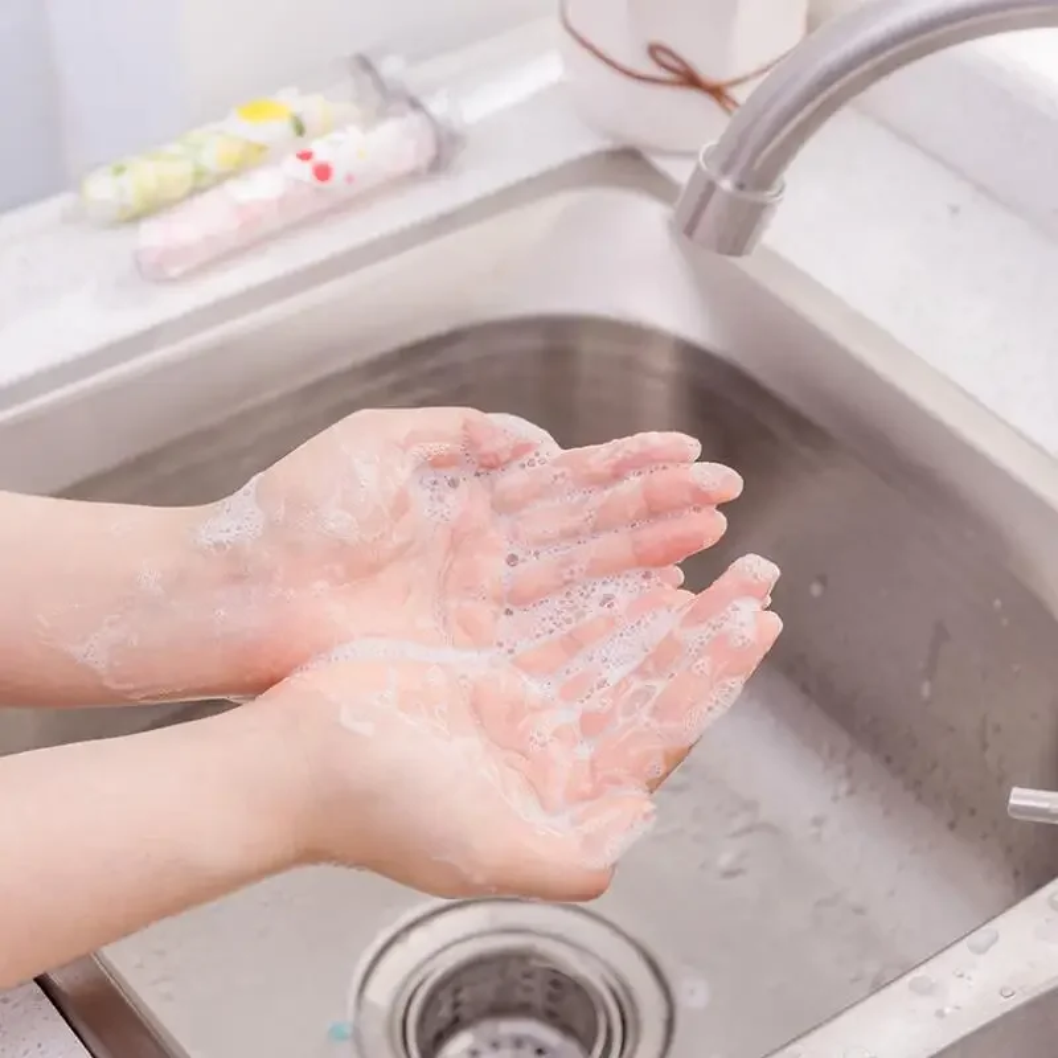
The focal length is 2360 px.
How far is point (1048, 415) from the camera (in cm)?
81.0
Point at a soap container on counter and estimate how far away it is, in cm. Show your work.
Position in the image: (240, 142)
Endpoints: (83, 210), (398, 65)
Span in pixels = sqrt((398 - 83)^2 + (210 - 65)^2) = 347 px
Real span: about 13.0 cm
Distance = focal length * real span / span in pixels = 2360 * 13.0 / 347 = 88.4 cm
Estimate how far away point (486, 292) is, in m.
0.891
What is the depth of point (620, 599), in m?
0.782
